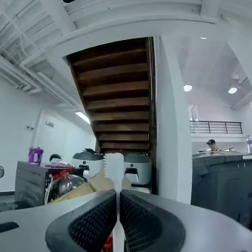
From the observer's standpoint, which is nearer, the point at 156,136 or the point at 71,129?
the point at 156,136

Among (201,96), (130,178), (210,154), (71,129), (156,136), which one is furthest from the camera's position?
(201,96)

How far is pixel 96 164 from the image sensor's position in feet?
4.953

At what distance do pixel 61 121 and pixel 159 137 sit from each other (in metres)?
2.696

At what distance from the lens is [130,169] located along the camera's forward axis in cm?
141.8

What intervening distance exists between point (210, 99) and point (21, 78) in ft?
25.919

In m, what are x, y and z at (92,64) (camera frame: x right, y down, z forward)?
(-0.499, -0.958, 1.592)

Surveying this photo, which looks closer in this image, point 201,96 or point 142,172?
point 142,172

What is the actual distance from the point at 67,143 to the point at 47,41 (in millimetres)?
2767

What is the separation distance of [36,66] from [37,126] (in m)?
1.366

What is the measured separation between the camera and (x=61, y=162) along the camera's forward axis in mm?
1022

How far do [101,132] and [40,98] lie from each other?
1770 mm

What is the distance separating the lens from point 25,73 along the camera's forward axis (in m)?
1.487

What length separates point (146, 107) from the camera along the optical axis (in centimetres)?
198.1

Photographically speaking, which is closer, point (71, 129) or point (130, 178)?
point (130, 178)

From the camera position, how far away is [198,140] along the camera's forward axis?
19.499 ft

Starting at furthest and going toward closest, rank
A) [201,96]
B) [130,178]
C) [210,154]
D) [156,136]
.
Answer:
1. [201,96]
2. [156,136]
3. [130,178]
4. [210,154]

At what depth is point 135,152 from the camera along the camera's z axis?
2.571 m

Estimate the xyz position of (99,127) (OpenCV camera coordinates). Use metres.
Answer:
(-0.567, 0.021, 2.368)

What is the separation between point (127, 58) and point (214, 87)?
5.652 m

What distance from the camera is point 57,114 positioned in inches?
111.90

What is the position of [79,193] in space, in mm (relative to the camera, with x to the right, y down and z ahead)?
(-235, 347, 487)

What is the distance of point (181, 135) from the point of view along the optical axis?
70.8 centimetres
